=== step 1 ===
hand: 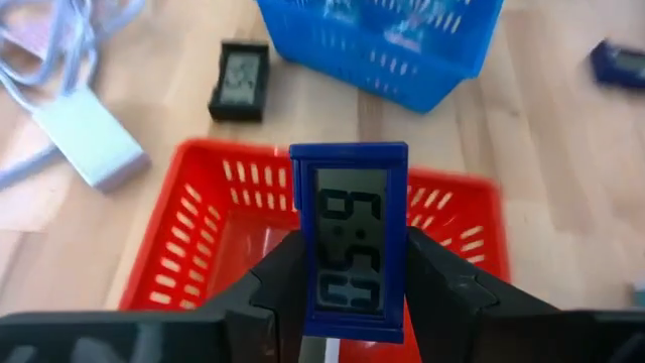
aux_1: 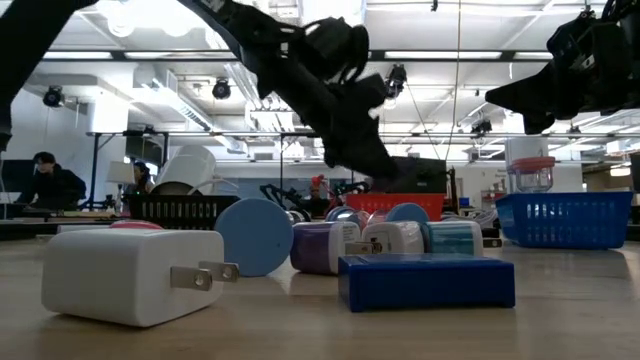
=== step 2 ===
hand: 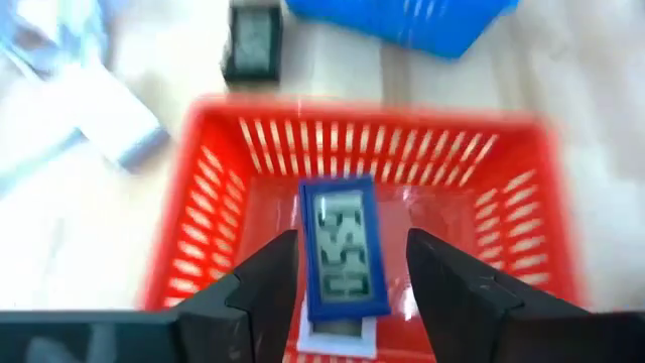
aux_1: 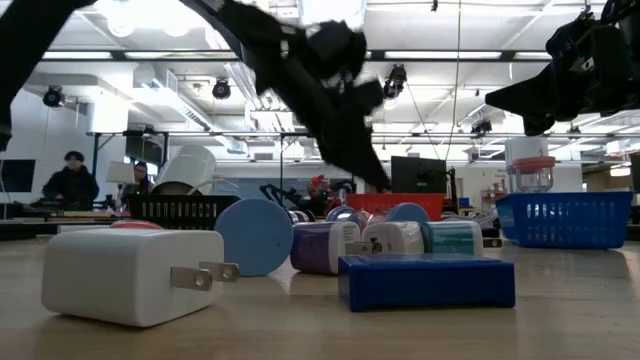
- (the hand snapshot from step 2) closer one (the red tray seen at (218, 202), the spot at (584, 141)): The red tray seen at (218, 202)
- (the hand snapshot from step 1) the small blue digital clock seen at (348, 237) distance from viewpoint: 9.5 centimetres
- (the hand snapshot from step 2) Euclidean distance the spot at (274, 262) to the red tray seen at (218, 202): 8.5 centimetres
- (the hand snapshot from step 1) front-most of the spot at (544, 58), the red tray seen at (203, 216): The red tray seen at (203, 216)
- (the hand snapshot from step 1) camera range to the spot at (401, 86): 22.3 centimetres
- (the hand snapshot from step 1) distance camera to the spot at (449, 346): 6.9 centimetres
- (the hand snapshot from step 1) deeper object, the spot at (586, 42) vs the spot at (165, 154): The spot at (586, 42)
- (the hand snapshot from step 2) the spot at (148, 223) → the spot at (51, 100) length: 11.6 centimetres
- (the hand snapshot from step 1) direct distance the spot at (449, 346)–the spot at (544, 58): 30.2 centimetres
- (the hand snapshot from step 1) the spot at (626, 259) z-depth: 20.4 centimetres
